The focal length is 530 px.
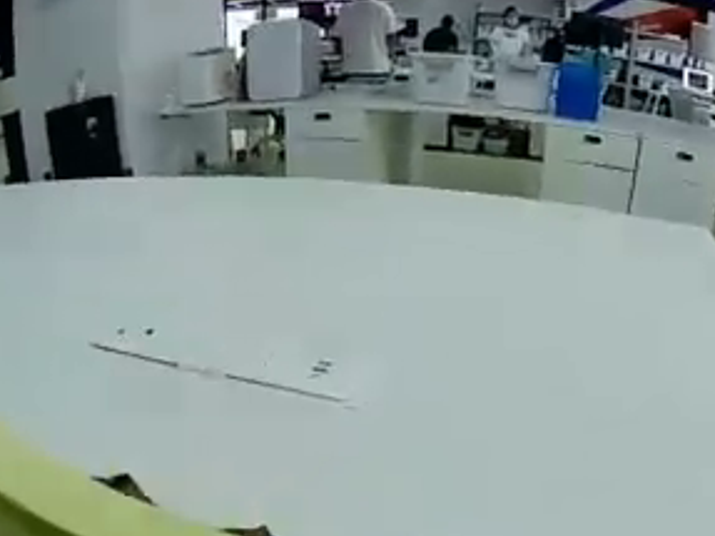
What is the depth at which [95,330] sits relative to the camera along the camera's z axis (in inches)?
20.64

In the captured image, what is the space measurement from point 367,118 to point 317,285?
71.20 inches

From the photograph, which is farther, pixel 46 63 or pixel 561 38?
pixel 561 38

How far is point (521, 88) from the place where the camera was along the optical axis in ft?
6.991

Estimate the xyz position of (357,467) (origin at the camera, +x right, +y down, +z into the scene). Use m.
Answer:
(-0.001, 0.136, 0.340)

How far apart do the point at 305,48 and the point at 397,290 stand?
2074mm

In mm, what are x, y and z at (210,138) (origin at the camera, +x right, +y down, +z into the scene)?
(-901, -803, 3063)

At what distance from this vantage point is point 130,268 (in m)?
0.672

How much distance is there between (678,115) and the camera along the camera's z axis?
3.530m

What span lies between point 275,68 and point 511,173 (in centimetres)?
242.0

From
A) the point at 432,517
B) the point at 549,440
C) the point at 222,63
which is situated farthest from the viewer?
the point at 222,63

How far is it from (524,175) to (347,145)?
221.0 cm

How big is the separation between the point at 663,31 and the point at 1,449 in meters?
7.197

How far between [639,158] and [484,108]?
0.681 meters

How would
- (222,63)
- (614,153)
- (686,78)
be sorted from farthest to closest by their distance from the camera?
(686,78), (222,63), (614,153)

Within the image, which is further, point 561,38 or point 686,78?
point 561,38

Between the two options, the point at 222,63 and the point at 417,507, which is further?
the point at 222,63

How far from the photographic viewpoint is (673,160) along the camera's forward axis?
1.870m

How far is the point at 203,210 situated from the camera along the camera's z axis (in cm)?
88.6

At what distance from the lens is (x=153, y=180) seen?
112.3 cm

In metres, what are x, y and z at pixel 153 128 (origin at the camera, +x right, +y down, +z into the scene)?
(-1.157, -0.807, 2.744)

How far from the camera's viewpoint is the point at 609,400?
1.283 feet

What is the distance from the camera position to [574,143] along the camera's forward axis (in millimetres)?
1980
